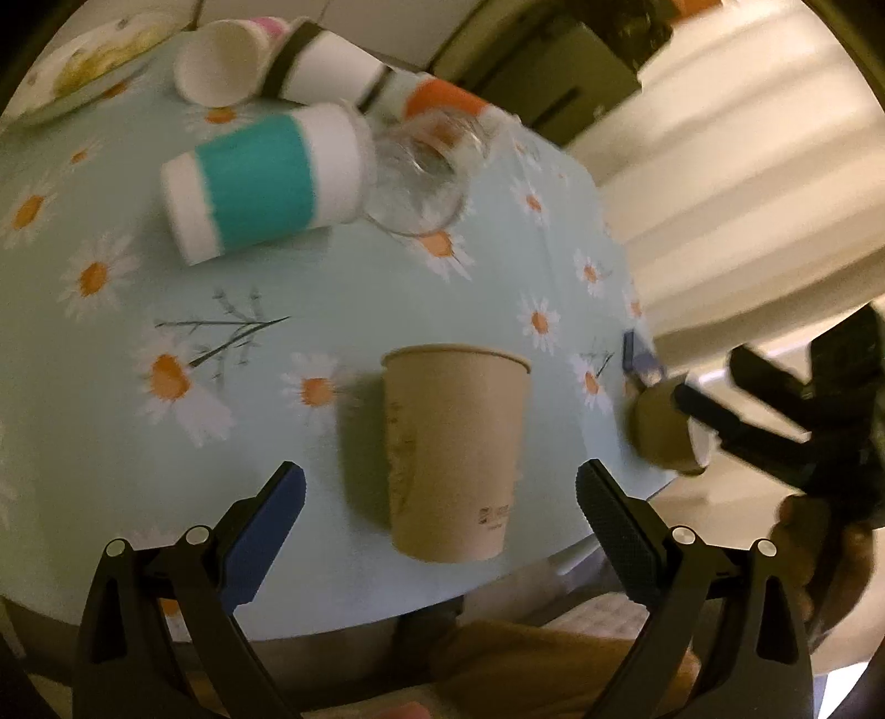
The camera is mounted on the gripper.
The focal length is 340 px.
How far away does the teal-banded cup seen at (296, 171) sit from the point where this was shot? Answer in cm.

About 11.6 centimeters.

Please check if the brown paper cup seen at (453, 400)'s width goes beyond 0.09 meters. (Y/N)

N.

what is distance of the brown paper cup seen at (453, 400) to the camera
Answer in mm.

About 127 millimeters.

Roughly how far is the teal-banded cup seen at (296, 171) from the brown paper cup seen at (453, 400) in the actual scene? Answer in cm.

About 11.6 centimeters.

